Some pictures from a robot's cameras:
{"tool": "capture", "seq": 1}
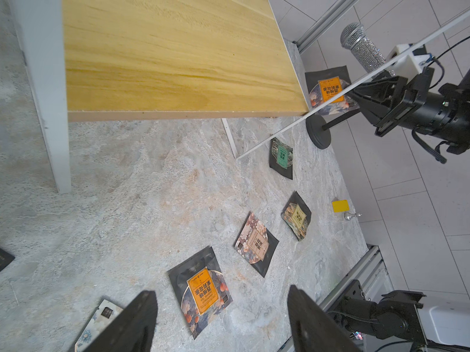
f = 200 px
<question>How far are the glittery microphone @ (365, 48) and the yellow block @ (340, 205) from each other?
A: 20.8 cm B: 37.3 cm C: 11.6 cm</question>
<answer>B</answer>
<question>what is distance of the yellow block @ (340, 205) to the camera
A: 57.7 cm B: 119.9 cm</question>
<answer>A</answer>
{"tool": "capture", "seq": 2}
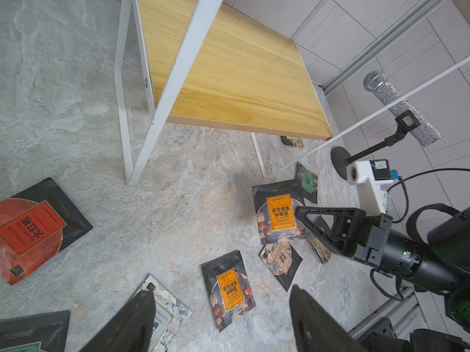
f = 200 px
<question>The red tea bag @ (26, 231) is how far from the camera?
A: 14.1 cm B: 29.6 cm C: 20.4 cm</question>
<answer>C</answer>
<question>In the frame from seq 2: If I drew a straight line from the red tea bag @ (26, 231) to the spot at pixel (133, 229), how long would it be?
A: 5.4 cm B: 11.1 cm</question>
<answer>B</answer>
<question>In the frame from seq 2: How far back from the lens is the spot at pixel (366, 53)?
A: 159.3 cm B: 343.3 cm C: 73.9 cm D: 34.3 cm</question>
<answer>C</answer>
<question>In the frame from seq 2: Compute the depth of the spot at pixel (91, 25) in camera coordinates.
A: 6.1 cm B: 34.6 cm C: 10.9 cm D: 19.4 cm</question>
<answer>B</answer>
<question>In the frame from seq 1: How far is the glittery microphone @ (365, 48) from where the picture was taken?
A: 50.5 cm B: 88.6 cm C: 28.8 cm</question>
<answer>A</answer>
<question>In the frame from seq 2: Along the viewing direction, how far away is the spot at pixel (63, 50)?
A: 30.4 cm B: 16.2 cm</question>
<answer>A</answer>
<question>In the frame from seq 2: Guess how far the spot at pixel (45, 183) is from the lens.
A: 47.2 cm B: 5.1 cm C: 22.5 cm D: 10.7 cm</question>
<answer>C</answer>
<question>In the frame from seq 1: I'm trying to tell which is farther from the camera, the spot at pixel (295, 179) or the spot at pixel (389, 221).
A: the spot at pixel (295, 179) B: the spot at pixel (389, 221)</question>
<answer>B</answer>
